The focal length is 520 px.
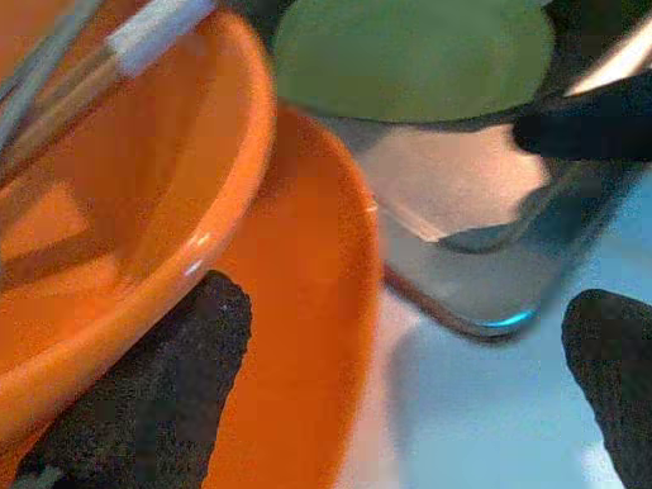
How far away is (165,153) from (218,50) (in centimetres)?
3.4

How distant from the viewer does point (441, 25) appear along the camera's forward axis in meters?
0.287

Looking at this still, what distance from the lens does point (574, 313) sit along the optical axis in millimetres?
95

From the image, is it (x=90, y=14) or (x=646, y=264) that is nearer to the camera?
(x=90, y=14)

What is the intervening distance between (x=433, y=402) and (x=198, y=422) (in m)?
0.087

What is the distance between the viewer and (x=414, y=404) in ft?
0.470

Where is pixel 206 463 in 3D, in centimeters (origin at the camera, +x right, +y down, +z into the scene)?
(-1.8, 3.3, 7.8)

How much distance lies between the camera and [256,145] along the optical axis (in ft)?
0.311

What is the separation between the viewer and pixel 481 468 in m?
0.135

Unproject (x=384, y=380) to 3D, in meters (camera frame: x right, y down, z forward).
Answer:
(0.017, 0.039, 0.146)

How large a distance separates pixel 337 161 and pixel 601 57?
0.504ft

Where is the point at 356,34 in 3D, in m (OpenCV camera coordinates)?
(0.017, -0.118, 0.293)

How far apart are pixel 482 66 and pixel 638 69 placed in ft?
0.255

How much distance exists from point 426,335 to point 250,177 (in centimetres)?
8.4

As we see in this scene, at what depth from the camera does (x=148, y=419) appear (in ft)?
0.205

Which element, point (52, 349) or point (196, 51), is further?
point (196, 51)

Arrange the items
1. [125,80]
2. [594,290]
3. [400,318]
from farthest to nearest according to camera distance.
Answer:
1. [400,318]
2. [125,80]
3. [594,290]

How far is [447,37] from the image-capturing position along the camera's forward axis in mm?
281

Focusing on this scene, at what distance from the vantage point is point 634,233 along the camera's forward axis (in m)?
0.170

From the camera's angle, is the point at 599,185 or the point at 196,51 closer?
the point at 196,51

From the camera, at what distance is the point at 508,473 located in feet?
0.440

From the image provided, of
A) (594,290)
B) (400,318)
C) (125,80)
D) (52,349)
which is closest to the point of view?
(52,349)

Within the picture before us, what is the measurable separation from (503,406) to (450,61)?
0.629ft
